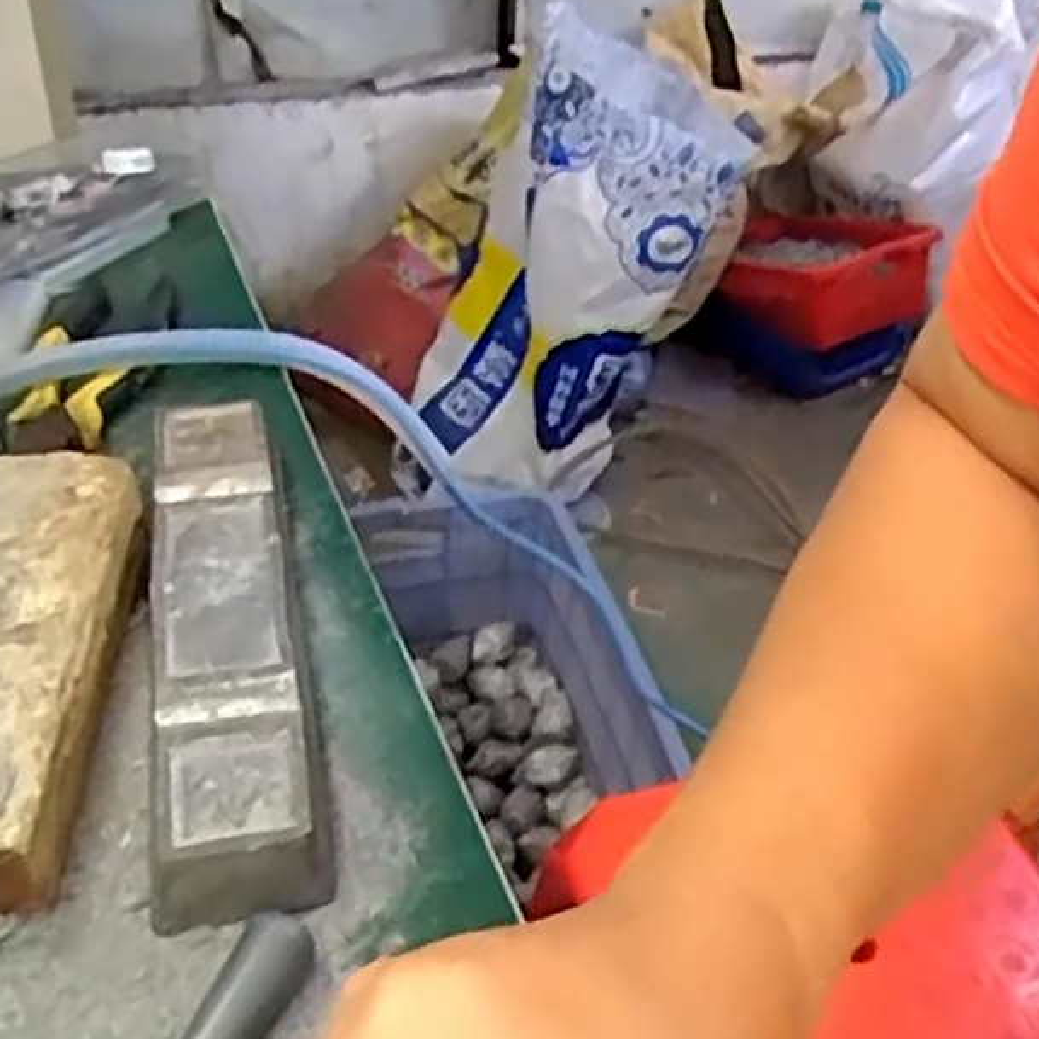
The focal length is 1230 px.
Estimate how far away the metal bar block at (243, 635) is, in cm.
48.1
